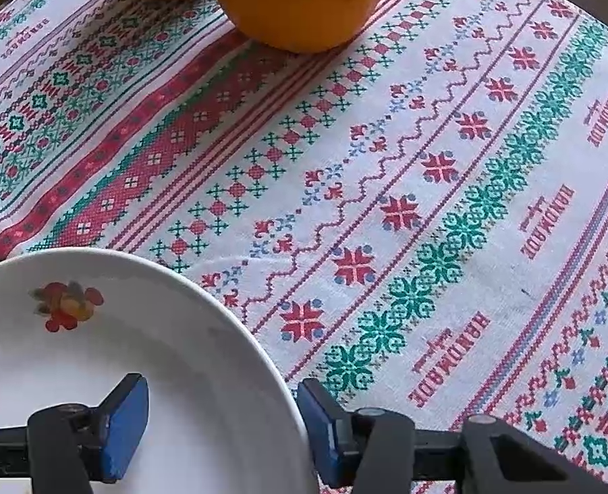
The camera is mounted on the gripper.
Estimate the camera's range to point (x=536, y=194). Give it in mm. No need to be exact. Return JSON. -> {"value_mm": 190}
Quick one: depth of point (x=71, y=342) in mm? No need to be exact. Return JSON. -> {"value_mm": 154}
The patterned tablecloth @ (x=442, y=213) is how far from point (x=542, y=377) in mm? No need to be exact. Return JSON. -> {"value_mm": 72}
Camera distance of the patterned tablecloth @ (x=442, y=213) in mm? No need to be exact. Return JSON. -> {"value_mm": 190}
